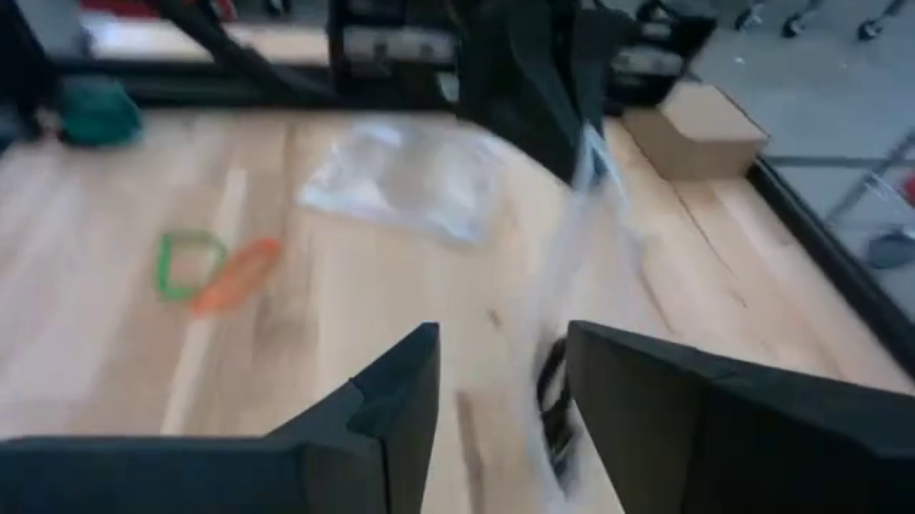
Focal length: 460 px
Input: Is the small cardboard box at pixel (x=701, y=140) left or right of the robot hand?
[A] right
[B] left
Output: [A]
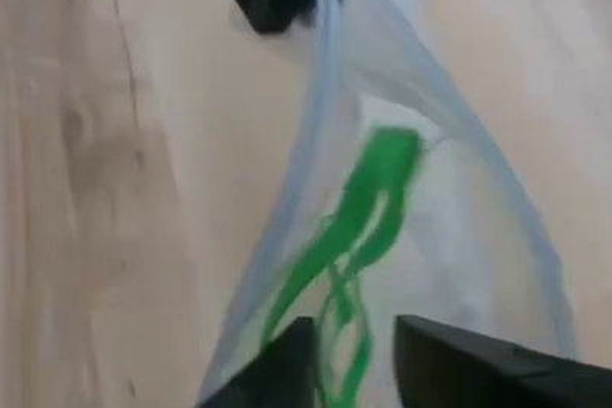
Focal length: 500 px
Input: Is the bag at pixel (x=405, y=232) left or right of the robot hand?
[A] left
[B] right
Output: [B]
